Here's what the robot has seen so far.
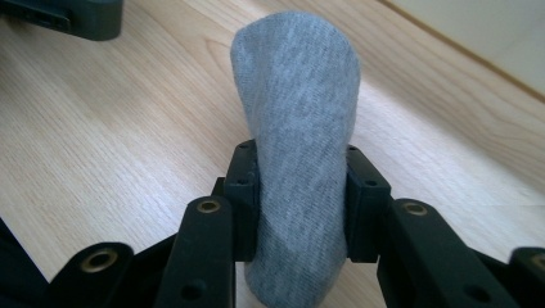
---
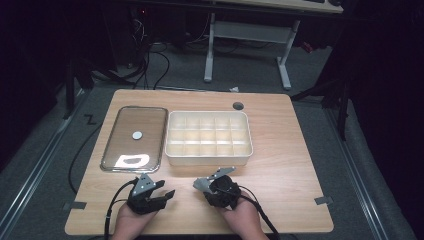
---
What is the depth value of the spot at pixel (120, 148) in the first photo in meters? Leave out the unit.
0.145
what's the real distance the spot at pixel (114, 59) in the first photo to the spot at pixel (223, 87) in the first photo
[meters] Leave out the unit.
0.068
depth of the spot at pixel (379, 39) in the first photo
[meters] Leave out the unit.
0.149
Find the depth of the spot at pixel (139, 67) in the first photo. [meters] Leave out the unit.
0.157
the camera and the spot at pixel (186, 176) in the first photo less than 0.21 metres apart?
Yes.
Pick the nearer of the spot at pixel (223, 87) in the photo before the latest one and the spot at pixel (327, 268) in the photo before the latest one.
spot at pixel (327, 268) in the photo before the latest one
